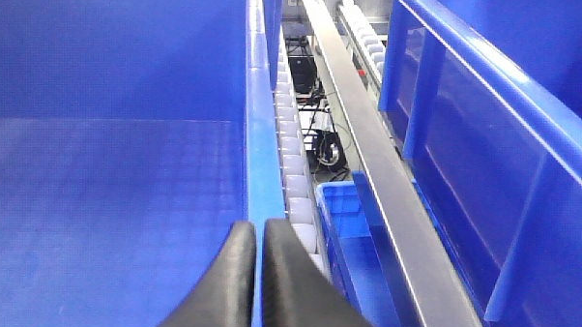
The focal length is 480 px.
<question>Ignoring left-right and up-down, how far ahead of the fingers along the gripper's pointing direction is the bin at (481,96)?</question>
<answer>9.0 inches.</answer>
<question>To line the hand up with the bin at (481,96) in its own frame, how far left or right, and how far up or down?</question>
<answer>Right 6.4 inches, down 1.2 inches.</answer>
